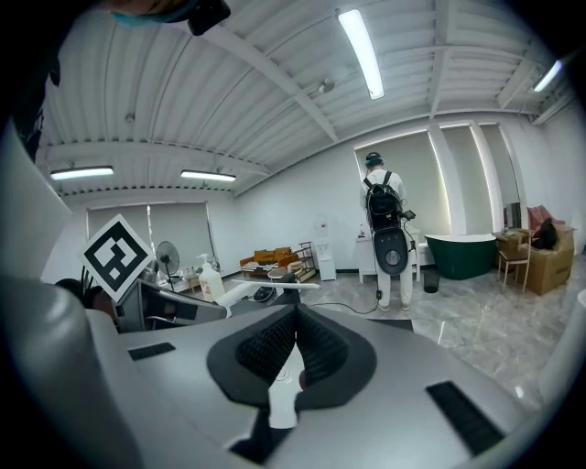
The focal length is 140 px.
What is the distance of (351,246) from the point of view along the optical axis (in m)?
2.983

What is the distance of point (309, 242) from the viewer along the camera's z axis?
353.6 centimetres

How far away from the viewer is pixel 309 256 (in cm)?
358.1

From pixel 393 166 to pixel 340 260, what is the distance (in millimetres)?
2415

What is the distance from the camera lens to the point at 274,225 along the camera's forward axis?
4.107 m

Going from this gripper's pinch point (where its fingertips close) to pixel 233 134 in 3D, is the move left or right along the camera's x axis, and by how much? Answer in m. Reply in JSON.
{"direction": "left", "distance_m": 1.150}

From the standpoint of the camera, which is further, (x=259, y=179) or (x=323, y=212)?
(x=259, y=179)

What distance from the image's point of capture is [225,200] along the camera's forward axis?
15.312 ft

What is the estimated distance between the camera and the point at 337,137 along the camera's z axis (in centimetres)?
256.7

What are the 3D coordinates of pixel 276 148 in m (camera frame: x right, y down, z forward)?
(-0.459, -2.077, 2.936)

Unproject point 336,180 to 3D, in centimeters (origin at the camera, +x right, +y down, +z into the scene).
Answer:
(94.8, -128.9, 300.2)

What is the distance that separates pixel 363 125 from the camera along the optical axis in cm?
226.8

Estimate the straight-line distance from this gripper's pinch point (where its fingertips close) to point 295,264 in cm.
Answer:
241.3

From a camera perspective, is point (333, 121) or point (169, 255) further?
point (169, 255)

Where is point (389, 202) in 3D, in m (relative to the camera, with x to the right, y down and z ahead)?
(0.962, -0.345, 1.236)

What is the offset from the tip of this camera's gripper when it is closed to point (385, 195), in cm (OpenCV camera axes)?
(91.4, -46.9, 112.4)

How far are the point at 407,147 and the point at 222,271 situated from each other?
19.853ft

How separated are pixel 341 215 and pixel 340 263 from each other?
111.5 centimetres

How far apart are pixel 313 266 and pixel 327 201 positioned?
1673 millimetres

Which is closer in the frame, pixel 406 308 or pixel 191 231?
pixel 406 308

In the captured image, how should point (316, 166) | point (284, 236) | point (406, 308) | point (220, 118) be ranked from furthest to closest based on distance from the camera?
point (284, 236), point (316, 166), point (220, 118), point (406, 308)

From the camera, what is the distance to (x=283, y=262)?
10.714ft

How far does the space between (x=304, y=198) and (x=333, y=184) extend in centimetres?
82.3

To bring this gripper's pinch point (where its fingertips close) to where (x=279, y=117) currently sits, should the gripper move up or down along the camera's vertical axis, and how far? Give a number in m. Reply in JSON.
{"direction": "up", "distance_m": 2.140}

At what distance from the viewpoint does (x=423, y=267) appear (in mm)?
2103

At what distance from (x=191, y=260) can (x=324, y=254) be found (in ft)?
12.979

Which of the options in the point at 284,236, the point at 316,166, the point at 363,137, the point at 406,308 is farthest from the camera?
the point at 284,236
